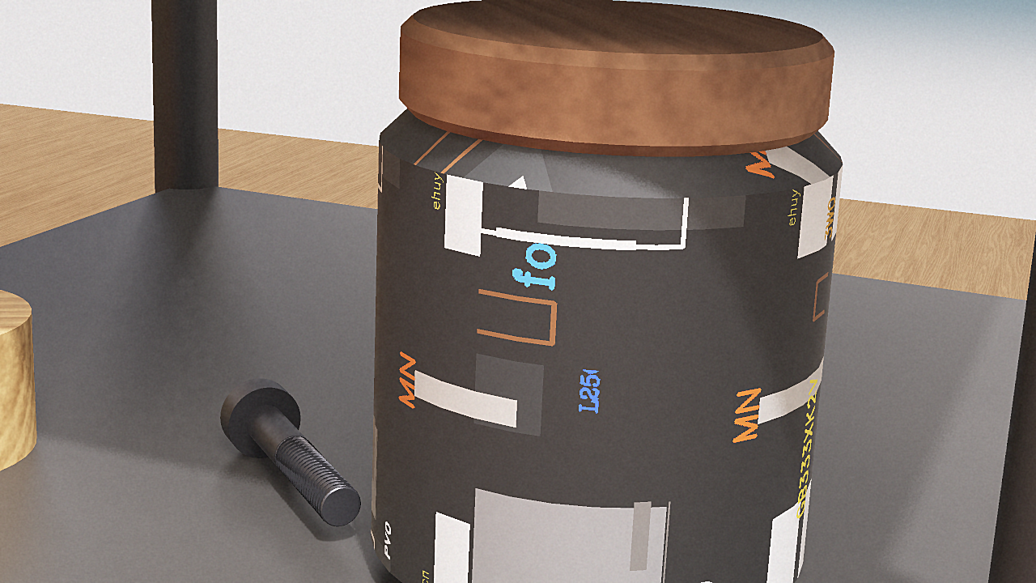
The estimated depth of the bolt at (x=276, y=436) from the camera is 0.32 m.
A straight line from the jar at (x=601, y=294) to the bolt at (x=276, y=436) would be 0.10 m long.
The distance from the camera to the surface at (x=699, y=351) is 0.25 m.
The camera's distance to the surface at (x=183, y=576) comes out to 0.29 m.
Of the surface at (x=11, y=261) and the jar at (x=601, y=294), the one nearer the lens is the jar at (x=601, y=294).
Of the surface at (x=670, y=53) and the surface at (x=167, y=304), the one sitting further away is the surface at (x=167, y=304).
